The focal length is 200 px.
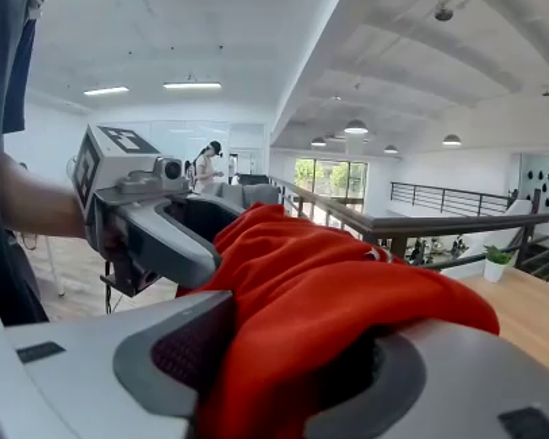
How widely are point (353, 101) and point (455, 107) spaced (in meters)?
3.13

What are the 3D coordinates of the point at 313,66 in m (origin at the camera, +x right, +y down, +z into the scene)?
(0.365, -1.405, 1.566)

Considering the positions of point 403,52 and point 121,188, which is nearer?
point 121,188

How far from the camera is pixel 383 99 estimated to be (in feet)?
15.50

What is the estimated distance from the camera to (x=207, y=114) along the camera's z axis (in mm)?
4701

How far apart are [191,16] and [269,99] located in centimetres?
277.5

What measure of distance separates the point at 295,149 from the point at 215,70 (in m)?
3.15

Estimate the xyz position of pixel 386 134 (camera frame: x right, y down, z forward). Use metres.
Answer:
(3.586, -2.639, 5.688)

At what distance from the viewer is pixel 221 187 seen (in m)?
0.94

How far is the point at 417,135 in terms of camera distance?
538.0cm

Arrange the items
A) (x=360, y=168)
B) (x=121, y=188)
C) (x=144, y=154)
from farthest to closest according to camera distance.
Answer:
(x=360, y=168) → (x=144, y=154) → (x=121, y=188)

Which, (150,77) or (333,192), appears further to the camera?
(333,192)

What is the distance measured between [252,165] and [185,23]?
3573mm

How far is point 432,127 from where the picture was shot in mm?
4996

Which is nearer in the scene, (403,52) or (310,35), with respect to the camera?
(310,35)

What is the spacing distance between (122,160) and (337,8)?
141.0 centimetres

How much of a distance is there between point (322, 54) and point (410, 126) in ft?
19.34

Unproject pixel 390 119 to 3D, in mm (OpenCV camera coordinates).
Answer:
(3633, -3029, 5394)

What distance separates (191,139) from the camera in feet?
15.55

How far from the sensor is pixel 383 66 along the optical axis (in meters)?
3.39

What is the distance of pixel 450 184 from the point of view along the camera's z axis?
484.7 centimetres

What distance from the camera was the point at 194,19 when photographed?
7.826 feet

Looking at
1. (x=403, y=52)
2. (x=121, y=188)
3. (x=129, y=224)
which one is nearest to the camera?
(x=129, y=224)
